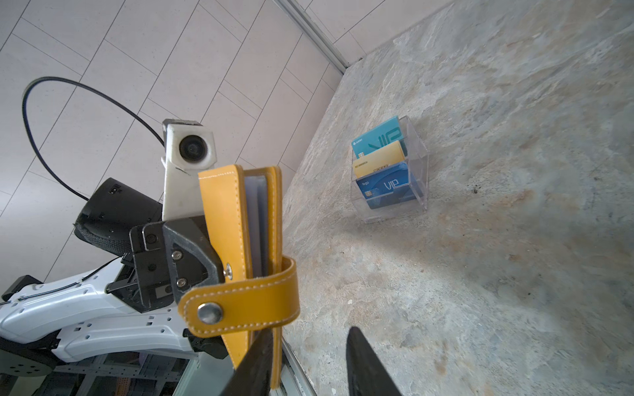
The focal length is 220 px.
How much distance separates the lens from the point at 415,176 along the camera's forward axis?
304 millimetres

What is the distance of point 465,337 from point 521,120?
0.240 m

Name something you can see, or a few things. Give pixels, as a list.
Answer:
- clear acrylic stand (420, 172)

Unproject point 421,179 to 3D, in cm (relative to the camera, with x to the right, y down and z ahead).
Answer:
(16.3, -4.4, 31.2)

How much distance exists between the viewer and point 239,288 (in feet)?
0.276

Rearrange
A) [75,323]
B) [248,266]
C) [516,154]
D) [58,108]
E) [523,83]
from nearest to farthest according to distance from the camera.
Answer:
[248,266]
[516,154]
[523,83]
[75,323]
[58,108]

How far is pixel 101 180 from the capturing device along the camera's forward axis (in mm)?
564

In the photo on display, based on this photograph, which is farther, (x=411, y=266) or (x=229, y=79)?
(x=229, y=79)

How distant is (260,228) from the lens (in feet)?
0.346

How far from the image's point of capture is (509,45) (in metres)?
0.314

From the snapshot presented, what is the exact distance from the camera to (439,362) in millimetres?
226

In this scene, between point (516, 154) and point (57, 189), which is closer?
point (516, 154)

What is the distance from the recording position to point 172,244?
177 millimetres

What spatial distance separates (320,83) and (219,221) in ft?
2.605

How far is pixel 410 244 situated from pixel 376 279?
2.68 inches

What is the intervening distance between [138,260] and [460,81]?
1.574 feet

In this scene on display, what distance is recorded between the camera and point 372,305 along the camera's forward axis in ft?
1.021

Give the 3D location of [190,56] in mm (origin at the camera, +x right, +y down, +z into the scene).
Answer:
(-313, -401, 606)
